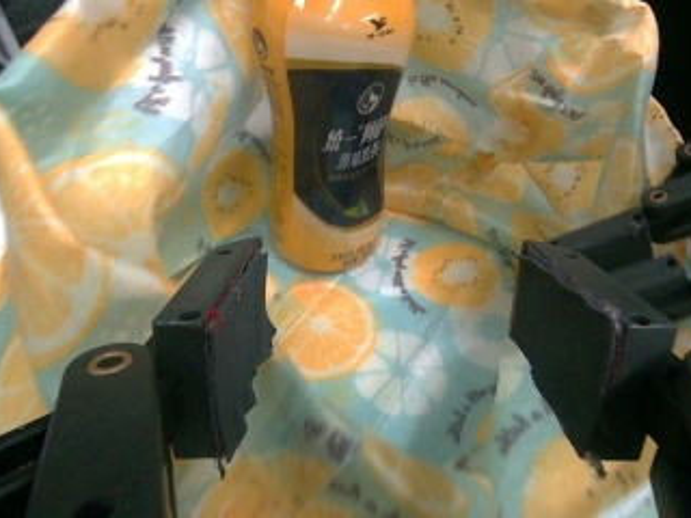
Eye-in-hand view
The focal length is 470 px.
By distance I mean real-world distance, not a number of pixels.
distance from the point at <635, 277> to the point at <314, 182> is roughly 4.9 inches
The estimated depth of the bottle seen at <333, 130> from the camera is 7.1 inches.
Of the point at <599, 42> and the point at <191, 221>, the lower depth value goes to the point at <599, 42>.
